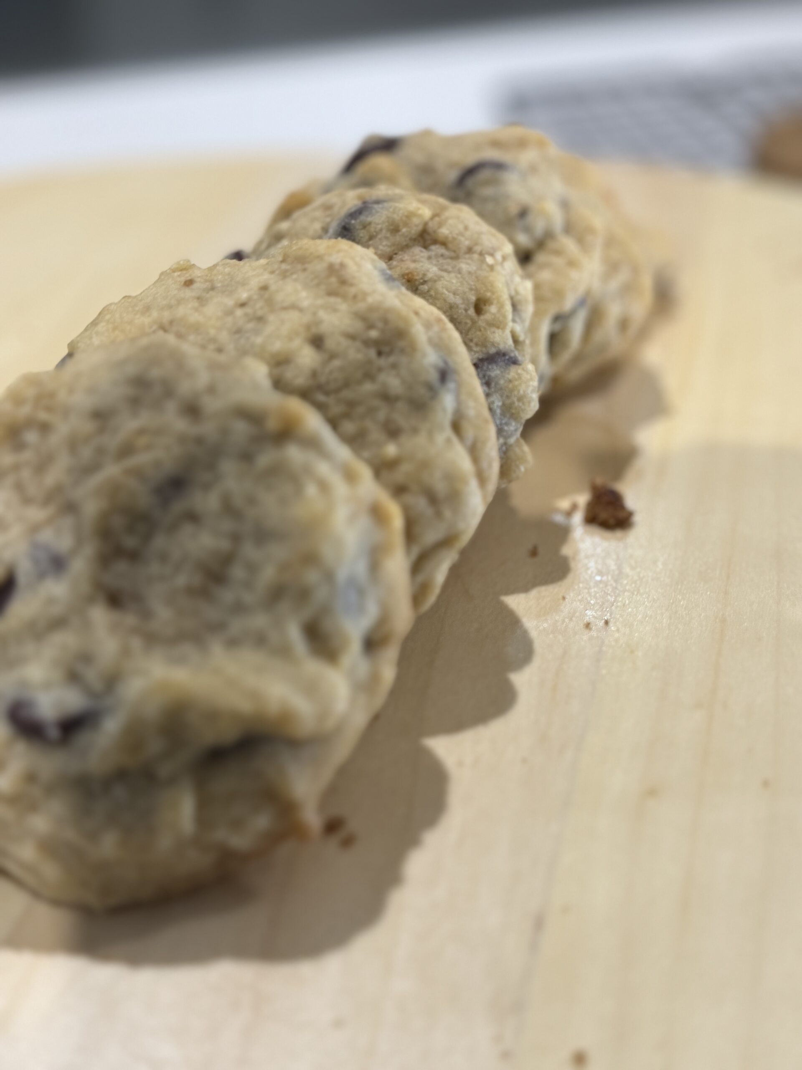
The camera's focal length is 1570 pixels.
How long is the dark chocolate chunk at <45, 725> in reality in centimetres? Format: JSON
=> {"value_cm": 1.2}
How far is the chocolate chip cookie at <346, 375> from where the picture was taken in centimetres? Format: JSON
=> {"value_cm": 22.3}
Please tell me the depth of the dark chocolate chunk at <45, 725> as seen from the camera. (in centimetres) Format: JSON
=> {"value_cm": 19.9}
